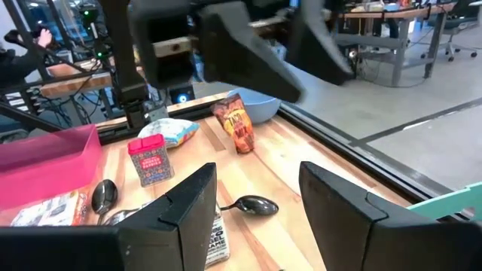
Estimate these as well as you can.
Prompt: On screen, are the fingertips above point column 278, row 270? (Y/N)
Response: Y.

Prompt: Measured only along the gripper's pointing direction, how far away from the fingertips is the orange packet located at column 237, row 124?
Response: 39cm.

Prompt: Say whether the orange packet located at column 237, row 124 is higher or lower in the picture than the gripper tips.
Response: Higher.

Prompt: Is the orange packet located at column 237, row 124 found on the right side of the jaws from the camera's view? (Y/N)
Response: N.

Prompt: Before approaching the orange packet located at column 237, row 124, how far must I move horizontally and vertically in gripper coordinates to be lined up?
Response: 2cm to the left / 11cm down.

